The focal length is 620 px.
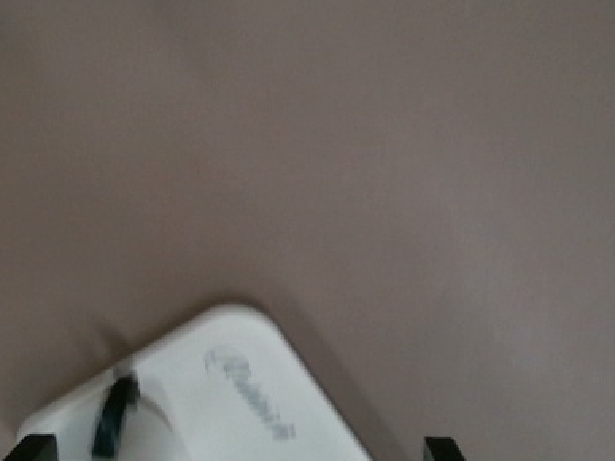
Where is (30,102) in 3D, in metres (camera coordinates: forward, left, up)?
(0.373, 0.172, 0.079)

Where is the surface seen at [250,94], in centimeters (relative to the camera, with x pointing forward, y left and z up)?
(37.8, 3.6, 8.3)

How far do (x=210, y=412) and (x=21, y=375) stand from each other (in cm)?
13.9

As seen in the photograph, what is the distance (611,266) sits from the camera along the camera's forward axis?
0.424 metres

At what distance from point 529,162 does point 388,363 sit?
0.545 feet

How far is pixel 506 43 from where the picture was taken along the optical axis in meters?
0.376

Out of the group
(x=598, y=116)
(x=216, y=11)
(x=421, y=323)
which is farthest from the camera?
(x=421, y=323)

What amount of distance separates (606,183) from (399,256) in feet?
0.460

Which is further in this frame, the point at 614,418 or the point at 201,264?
the point at 614,418

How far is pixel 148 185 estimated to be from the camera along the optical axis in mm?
393

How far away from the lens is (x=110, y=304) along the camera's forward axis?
41.7cm

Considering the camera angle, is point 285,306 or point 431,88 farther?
point 285,306

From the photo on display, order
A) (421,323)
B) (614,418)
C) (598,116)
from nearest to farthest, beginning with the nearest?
1. (598,116)
2. (421,323)
3. (614,418)

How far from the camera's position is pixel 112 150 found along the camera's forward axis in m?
0.385

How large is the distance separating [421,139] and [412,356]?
0.506 feet

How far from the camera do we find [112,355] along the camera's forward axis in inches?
16.91

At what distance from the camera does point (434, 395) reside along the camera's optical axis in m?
0.449

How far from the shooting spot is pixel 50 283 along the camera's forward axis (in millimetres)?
411

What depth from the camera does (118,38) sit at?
0.365m

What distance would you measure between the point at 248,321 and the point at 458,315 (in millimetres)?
145

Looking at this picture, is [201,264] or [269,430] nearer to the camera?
[201,264]

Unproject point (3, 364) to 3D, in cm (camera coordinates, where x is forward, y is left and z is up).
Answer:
(42.8, 21.7, -9.6)

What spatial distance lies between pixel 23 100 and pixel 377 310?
10.52 inches
